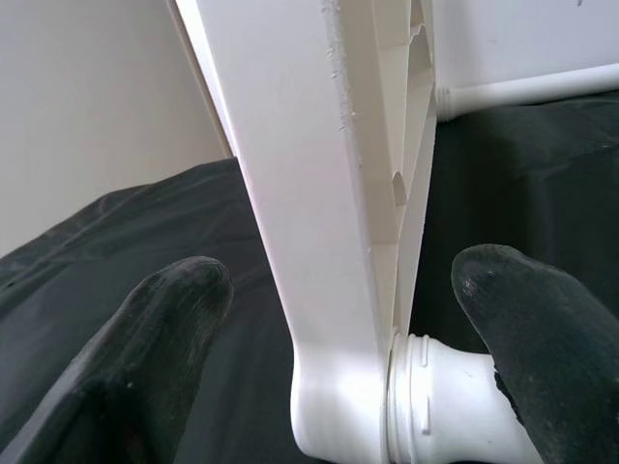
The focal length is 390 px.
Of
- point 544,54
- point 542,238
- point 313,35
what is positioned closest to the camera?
point 313,35

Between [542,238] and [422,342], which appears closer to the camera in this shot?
[422,342]

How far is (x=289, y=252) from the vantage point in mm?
125

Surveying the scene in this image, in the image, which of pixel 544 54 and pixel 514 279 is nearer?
pixel 514 279

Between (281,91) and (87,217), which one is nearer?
(281,91)

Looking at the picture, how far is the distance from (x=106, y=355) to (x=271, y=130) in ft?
0.225

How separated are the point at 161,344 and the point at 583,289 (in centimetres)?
7.6

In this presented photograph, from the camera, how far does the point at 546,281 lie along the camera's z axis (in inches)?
2.92

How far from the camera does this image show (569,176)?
316 millimetres

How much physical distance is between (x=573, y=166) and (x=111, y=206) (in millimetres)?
644

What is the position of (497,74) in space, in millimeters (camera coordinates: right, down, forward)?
(283, -227, 580)

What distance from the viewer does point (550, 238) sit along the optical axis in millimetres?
244

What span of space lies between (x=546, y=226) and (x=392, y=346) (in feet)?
0.577

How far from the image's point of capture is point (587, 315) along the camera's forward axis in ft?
0.212

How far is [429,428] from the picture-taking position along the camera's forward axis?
0.128 meters

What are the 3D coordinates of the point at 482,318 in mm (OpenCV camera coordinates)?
(39, 21, 88)

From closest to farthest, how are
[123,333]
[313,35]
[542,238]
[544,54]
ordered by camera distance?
[123,333], [313,35], [542,238], [544,54]

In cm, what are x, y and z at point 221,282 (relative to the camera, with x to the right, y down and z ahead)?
(-2.1, 1.3, 9.3)

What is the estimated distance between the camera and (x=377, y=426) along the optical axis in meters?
0.135

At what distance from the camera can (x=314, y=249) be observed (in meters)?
0.121

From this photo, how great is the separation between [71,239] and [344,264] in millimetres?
558

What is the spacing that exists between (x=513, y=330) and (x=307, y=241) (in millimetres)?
61

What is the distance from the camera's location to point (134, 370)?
6.0 cm
